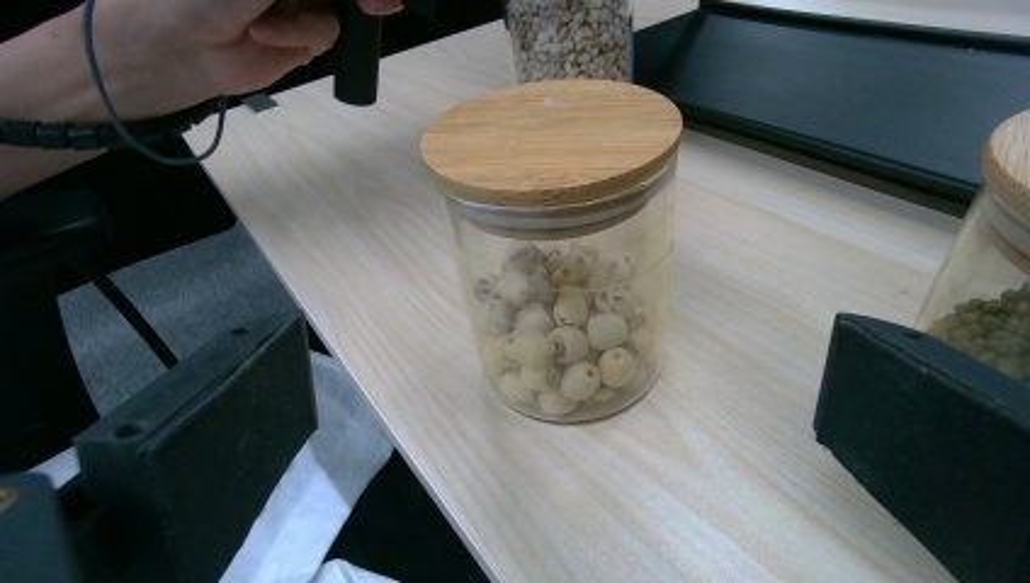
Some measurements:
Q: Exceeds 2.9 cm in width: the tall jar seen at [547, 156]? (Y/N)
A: Y
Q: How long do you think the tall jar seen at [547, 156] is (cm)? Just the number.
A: 10.9
